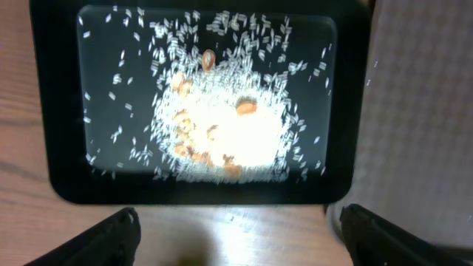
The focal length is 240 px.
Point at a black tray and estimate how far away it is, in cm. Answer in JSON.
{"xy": [79, 183], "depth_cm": 22.9}
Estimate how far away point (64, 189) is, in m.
0.212
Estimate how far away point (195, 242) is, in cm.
26.9
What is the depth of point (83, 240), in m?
0.070
